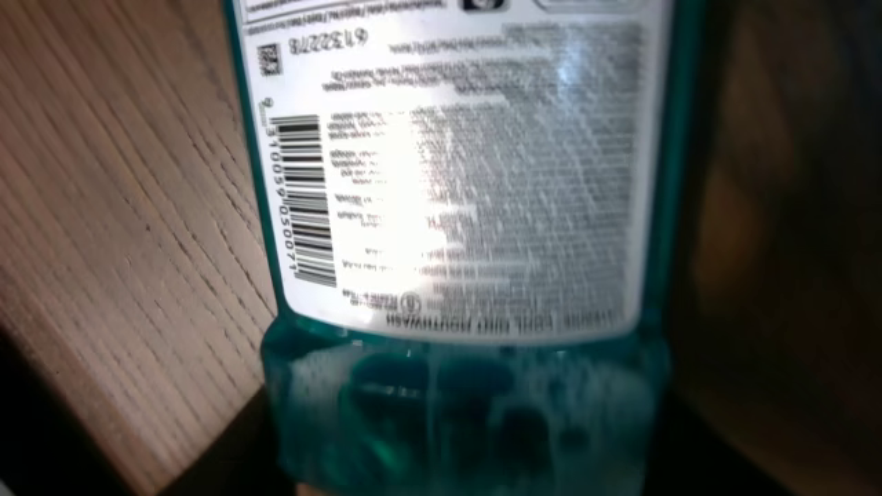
**For alignment with the white label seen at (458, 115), how much vertical motion in the tool frame does the gripper need?**
Estimate: 2.5 inches up.

**Range to the white label?**
It's about 2.1 inches away.

**How much left-right adjustment before the fingers are lined up with the white label?**
Just about 0.1 inches to the right.

